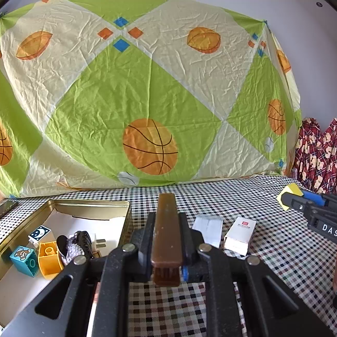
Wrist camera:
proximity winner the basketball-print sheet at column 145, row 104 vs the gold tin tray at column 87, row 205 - The gold tin tray
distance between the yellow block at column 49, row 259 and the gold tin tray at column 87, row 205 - 0.157 m
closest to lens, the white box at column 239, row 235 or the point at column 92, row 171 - The white box at column 239, row 235
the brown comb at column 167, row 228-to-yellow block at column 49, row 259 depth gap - 0.031 m
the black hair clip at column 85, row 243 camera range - 0.165 m
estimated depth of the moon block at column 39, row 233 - 0.177 m
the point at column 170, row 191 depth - 0.454 m
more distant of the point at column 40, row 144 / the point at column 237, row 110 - The point at column 237, row 110
